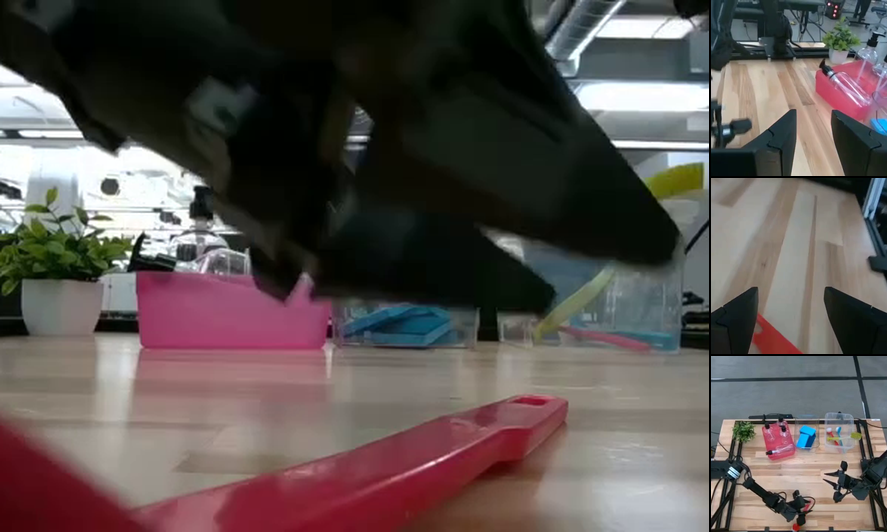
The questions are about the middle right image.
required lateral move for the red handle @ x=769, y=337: Left
